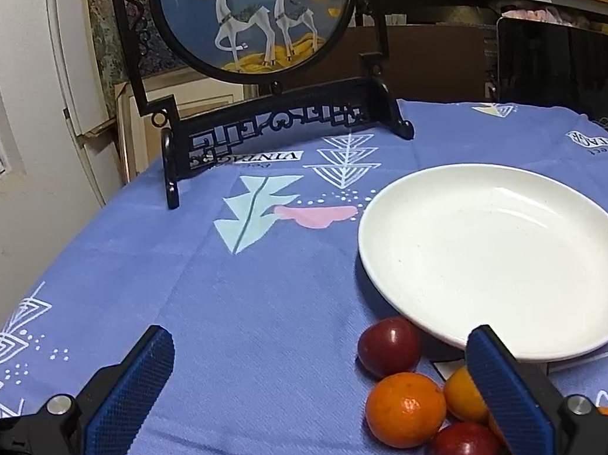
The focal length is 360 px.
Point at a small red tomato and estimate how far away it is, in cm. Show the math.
Location: (390, 345)
Endpoints: (357, 355), (419, 338)
Span in pixels = √((419 − 357)² + (355 − 338)²) = 64 px
True span ≈ 3.9 cm
Distance = focal length × true span ÷ span in pixels = 360 × 3.9 ÷ 64 = 21.9 cm
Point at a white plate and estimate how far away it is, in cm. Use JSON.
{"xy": [465, 247], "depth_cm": 30.6}
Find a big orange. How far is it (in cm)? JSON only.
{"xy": [406, 408], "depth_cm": 16.4}
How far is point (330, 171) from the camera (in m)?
0.474
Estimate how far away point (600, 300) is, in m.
0.223
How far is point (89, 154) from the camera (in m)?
1.256
